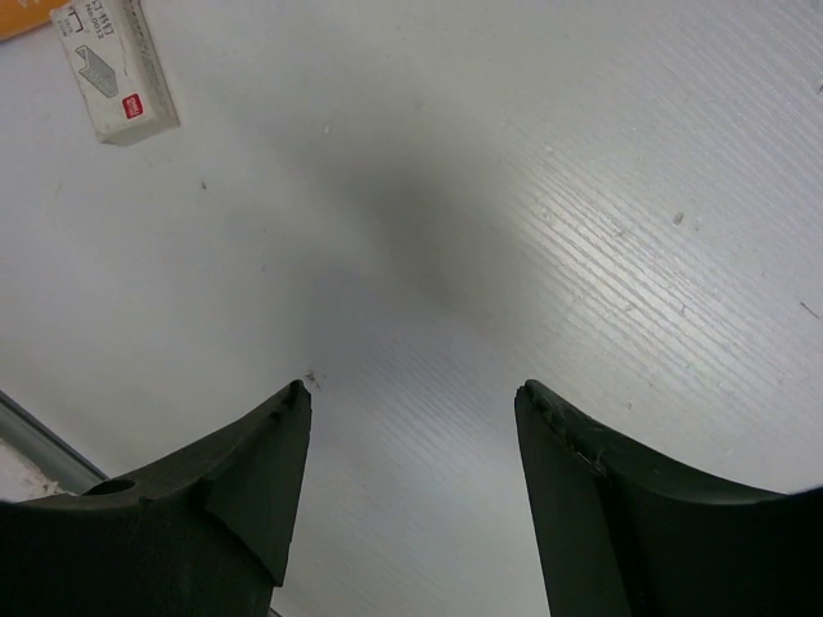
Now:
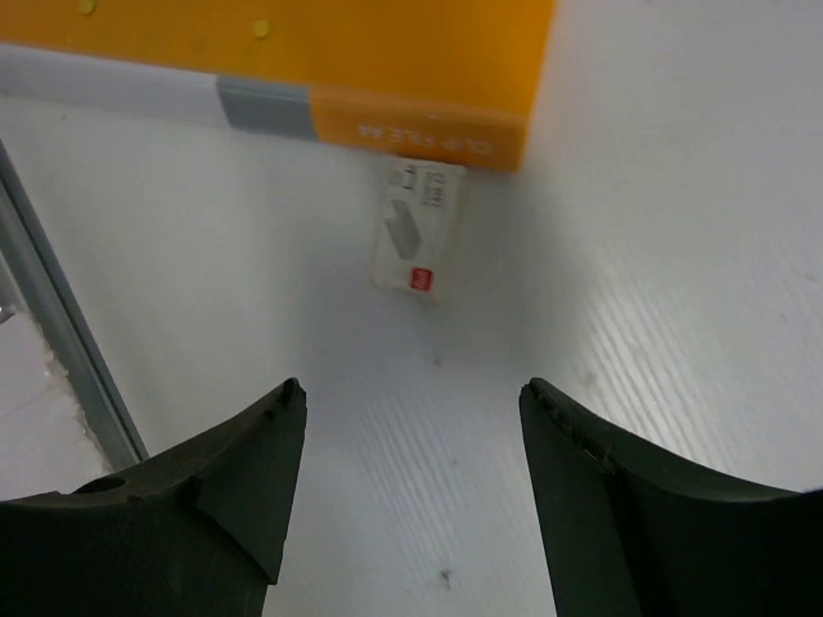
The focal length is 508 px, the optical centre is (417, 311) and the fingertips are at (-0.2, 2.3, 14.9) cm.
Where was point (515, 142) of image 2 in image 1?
out of view
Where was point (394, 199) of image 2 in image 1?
[76, 48]
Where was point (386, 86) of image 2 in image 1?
out of view
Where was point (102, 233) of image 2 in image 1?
out of view
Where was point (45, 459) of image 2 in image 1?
out of view
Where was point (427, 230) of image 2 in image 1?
[113, 59]
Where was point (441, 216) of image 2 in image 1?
[118, 39]
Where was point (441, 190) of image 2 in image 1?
[105, 15]
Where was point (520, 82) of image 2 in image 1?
out of view
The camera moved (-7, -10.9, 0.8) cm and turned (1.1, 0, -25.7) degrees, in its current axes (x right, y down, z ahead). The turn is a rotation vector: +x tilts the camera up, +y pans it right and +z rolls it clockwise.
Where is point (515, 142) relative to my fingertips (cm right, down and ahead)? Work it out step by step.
Same point in image 1: out of view, so can't triangulate
Estimated depth ≈ 18.4 cm
Right of the camera = (x - centre x) × depth / focal length = (515 - 417) × 18.4 / 508 = 3.5 cm
Down from the camera = (y - centre y) × depth / focal length = (142 - 311) × 18.4 / 508 = -6.1 cm
From the fingertips = (right, down, depth) - fingertips = (3.5, -6.1, 18.4) - (-0.2, 2.3, 14.9) = (3.7, -8.4, 3.5) cm
Between the fingers? no
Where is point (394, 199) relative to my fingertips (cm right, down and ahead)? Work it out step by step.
Same point in image 1: (76, 48)
Lens distortion: small
With the camera's turn undone = (76, 48) rotated by (-1.1, 0, 25.7) degrees = (224, -60)
Shift in y = -60 - 199 = -259 px
Pixels from centre = -60 - 311 = -371 px
Depth = (focal length × move down - pixels from centre × move ahead) / shift = (508 × (-10.9) - (-371) × 0.8) / (-259) = (-5537.2 - (-296.8)) / (-259) = -5240.4 / (-259) = 20.2 cm
Right of the camera = (x - centre x) × depth / focal length = (394 - 417) × 20.2 / 508 = -0.9 cm
Down from the camera = (y - centre y) × depth / focal length = (199 - 311) × 20.2 / 508 = -4.5 cm
From the fingertips = (right, down, depth) - fingertips = (-0.9, -4.5, 20.2) - (-0.2, 2.3, 14.9) = (-0.7, -6.8, 5.3) cm
Between the fingers? no
